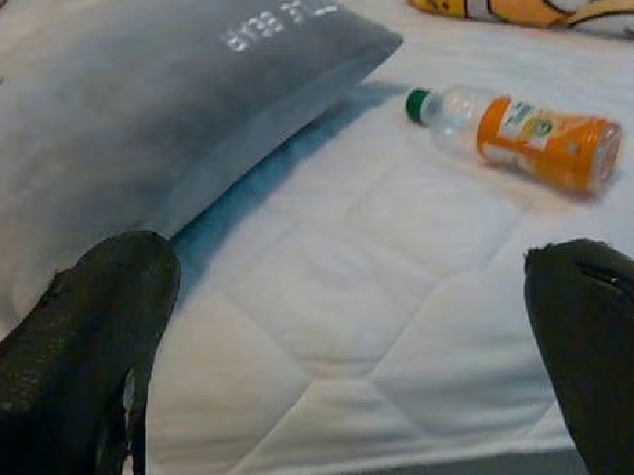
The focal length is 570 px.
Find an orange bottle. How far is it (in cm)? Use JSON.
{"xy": [571, 151], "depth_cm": 40.1}
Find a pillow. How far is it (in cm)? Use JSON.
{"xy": [123, 116], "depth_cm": 36.0}
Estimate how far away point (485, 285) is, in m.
0.391
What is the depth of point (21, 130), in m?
0.356
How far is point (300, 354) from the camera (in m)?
0.383
